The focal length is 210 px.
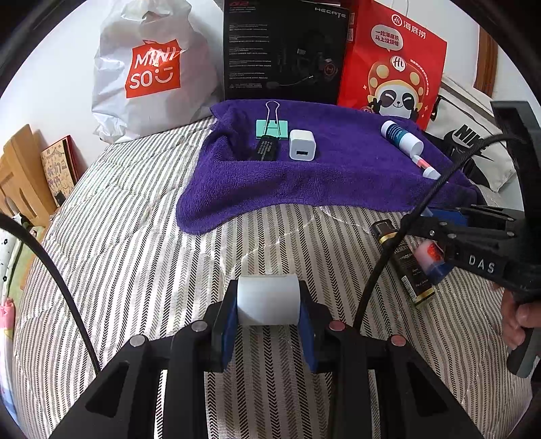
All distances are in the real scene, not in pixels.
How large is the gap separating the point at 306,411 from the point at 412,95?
1.632 feet

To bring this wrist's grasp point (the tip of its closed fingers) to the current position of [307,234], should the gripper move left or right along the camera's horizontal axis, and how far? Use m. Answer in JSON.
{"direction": "right", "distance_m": 0.031}

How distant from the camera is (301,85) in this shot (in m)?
0.293

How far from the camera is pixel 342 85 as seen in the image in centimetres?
28.6

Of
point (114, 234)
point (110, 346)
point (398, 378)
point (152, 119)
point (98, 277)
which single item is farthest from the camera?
point (152, 119)

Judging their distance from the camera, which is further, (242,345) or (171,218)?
(171,218)

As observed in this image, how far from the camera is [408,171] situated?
22.7 cm

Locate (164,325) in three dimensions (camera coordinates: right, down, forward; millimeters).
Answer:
(-63, 56, 108)

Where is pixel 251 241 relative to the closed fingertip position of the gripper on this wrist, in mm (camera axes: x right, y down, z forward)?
(-11, -30, 21)

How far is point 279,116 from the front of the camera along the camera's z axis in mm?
284

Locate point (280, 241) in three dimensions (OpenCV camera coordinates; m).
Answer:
(0.010, 0.005, 0.152)

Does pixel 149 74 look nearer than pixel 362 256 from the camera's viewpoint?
No

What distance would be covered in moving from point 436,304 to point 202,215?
200 mm

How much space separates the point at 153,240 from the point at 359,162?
23.8 centimetres

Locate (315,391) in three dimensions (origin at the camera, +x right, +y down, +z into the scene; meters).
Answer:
(0.026, 0.085, 0.086)

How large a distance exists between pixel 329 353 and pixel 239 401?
5.9 centimetres

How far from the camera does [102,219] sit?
0.163 m

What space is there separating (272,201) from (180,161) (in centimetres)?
13.2

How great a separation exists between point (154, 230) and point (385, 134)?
1.186 feet

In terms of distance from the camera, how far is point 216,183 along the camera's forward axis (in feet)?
0.479

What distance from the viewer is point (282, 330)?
11.1 centimetres

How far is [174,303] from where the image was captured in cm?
11.8

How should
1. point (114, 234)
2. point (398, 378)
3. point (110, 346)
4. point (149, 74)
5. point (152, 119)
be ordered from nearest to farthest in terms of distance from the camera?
point (398, 378)
point (110, 346)
point (114, 234)
point (149, 74)
point (152, 119)

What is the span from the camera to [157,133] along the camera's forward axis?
28.6 centimetres

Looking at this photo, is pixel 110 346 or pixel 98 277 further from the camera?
pixel 98 277

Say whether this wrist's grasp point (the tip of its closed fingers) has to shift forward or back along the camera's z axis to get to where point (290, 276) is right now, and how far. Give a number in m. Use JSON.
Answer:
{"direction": "back", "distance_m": 0.023}

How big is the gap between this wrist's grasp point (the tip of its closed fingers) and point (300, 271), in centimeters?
2.6
